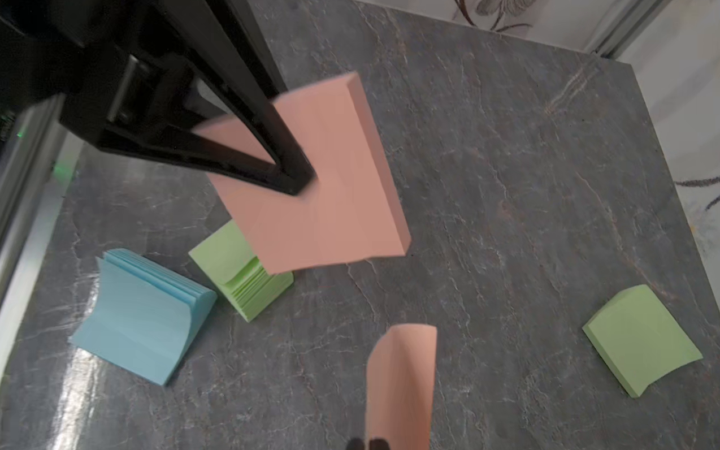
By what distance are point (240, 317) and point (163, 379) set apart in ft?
0.239

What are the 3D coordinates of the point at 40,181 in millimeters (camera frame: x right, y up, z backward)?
(-287, 36, -349)

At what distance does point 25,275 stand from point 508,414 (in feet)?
1.431

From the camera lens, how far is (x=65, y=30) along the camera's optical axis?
0.113 m

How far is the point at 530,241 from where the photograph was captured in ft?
1.455

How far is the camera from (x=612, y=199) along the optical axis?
50.3 centimetres

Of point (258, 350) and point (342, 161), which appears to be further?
point (258, 350)

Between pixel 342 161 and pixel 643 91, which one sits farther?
pixel 643 91

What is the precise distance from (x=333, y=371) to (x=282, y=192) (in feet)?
0.707

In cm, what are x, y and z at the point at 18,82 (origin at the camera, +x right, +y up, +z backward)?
(-10.4, 4.0, -12.0)

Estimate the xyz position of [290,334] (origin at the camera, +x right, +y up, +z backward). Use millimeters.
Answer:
(-61, -92, -340)

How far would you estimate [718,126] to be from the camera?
0.477 metres

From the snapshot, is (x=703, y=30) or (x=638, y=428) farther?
(x=703, y=30)

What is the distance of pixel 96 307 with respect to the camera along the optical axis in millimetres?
304

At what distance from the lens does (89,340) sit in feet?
0.974

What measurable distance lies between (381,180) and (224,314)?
237mm

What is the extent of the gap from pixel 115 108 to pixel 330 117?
0.253 feet

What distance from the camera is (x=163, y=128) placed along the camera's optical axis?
15.6cm

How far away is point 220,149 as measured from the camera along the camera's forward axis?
0.159 meters

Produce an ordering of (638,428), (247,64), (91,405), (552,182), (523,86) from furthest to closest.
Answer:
(523,86) > (552,182) > (638,428) > (91,405) > (247,64)

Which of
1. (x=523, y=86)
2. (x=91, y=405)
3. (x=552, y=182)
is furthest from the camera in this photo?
(x=523, y=86)

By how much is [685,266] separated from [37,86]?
0.629m

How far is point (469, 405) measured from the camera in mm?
347
